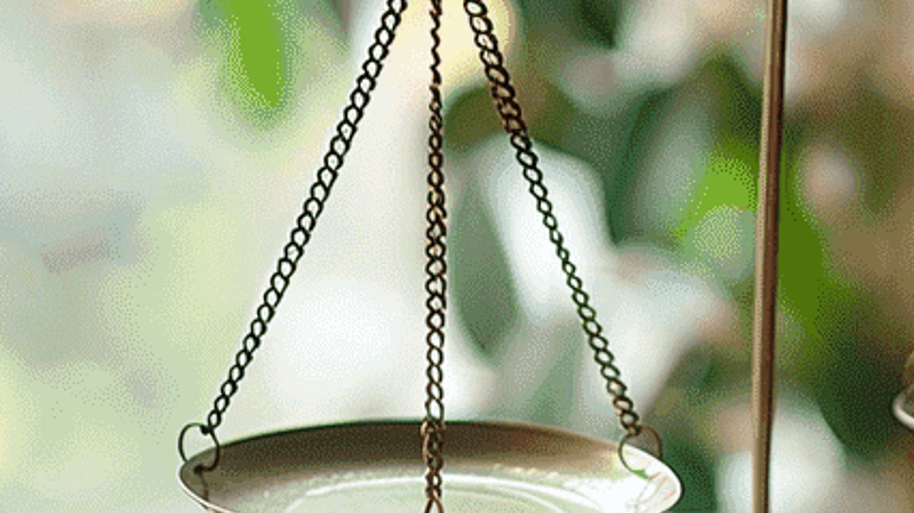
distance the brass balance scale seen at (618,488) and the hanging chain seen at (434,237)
6.6 centimeters
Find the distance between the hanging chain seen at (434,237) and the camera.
73.5 centimeters
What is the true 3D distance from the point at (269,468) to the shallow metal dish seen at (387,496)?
2.4 centimeters
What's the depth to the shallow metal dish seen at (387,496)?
75.9 centimeters
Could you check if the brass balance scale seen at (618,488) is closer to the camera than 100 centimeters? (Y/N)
Y
